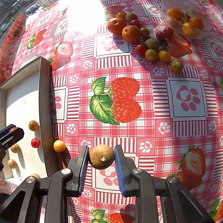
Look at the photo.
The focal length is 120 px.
the brown longan at (101,157)-to-pixel (132,154) depth gap = 7.0 centimetres
camera-nearest of pixel (61,74) and pixel (113,200) = pixel (113,200)
pixel (171,78) depth = 17.4 centimetres
